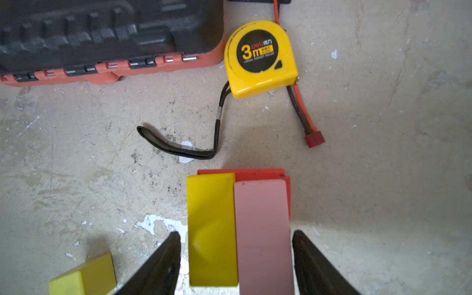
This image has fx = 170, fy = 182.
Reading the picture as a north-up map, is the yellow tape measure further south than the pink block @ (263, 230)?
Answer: No.
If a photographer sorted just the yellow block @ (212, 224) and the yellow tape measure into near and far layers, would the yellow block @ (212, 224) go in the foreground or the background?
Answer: The foreground.
